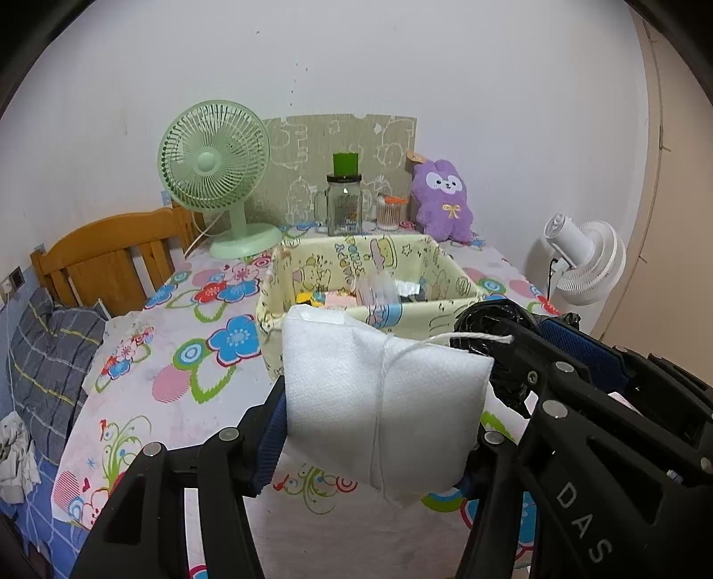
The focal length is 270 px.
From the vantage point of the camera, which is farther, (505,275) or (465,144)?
(465,144)

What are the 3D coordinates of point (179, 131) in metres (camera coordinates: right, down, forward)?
(-0.307, -0.308, 0.316)

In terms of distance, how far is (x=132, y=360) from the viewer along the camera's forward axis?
10.87 inches

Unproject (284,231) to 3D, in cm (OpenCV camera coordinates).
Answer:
(-17.8, -19.1, 62.4)

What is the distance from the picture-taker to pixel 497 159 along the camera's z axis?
1.989 ft

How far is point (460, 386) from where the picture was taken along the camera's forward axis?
7.5 centimetres

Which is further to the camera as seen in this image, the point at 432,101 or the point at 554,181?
the point at 554,181

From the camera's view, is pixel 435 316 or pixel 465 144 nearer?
pixel 435 316

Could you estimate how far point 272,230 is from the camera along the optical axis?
57.9 cm

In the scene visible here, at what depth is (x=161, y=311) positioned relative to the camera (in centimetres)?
36.7

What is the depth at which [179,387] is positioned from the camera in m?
0.252

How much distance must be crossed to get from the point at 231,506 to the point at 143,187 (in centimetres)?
83.7

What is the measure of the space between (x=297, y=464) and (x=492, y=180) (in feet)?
2.593

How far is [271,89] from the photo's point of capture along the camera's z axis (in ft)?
1.506

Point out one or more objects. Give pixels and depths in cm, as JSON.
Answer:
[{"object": "soft white pouch", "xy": [379, 401], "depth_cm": 8.4}]

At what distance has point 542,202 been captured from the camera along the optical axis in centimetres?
68.5

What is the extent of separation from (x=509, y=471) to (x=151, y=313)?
492 millimetres

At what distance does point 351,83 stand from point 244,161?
0.340 m
